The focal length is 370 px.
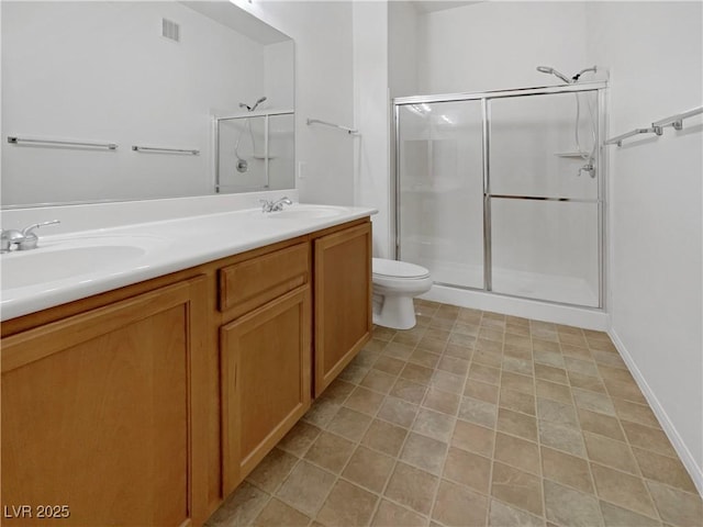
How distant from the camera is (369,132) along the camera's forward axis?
3021mm

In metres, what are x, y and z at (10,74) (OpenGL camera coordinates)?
(-0.94, 0.52, -1.04)

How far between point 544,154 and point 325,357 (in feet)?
8.36

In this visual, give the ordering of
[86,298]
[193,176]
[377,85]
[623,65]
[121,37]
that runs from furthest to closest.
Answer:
[377,85]
[623,65]
[193,176]
[121,37]
[86,298]

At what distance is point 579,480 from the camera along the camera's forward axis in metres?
1.26

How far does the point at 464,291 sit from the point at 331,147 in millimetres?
1515

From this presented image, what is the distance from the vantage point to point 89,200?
123cm

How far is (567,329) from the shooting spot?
2.52 meters

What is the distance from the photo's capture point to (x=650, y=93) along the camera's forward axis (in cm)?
166

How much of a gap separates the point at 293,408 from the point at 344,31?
2702mm

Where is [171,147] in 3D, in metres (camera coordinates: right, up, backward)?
(-0.72, 0.46, -1.50)

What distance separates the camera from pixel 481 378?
1909mm

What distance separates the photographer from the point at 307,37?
235 centimetres

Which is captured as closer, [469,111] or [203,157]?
[203,157]

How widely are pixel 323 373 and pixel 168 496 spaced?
76 centimetres

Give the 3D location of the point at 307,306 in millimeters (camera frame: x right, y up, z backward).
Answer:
(-167, -163, -1409)

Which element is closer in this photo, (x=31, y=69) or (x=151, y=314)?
(x=151, y=314)

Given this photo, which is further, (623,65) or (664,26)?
(623,65)

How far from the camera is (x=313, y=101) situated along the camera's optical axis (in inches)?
96.5

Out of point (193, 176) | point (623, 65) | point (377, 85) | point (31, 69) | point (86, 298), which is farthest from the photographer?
point (377, 85)

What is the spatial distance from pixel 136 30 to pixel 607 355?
8.98 ft

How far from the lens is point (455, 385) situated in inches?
72.4

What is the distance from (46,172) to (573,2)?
3.68 metres
